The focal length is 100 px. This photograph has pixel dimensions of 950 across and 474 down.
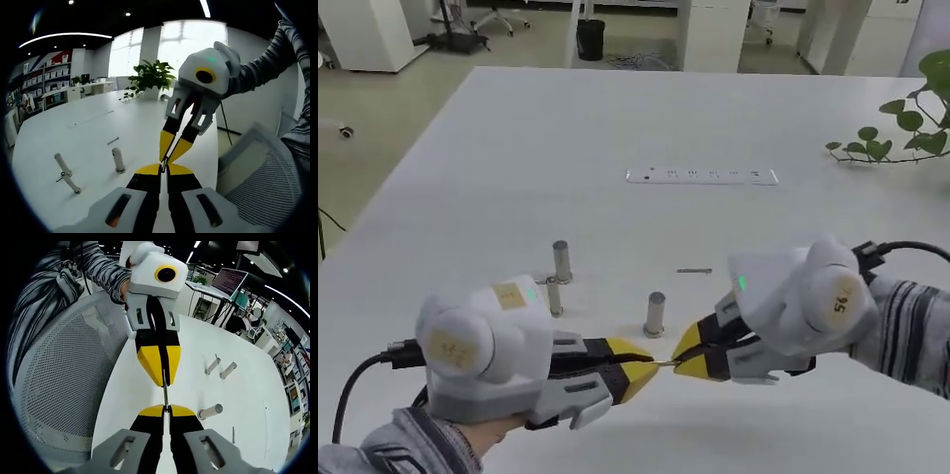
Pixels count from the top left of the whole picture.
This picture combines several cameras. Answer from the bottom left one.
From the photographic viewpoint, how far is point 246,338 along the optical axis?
2144 millimetres

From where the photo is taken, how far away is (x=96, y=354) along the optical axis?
0.21 metres

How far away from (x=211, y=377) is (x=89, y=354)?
1.055 ft

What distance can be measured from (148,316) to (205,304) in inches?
101.25

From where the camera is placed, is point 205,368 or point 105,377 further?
point 205,368

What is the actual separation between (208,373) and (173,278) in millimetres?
254

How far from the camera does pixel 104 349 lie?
236 mm

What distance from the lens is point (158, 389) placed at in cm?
22.5

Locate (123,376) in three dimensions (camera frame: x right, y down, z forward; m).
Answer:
(-0.089, 0.038, 0.228)

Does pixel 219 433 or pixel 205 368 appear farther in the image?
pixel 205 368

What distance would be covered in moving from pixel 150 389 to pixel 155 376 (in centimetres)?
12.5

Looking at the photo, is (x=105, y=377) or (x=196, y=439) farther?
(x=105, y=377)

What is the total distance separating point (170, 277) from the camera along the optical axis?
0.315 ft

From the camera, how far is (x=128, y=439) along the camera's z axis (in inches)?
1.88

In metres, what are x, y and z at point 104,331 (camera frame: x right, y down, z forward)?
(-0.145, -0.072, 0.230)

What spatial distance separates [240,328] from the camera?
1.72 meters

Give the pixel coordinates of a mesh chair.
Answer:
[58,386]

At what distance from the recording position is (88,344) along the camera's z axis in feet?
0.60
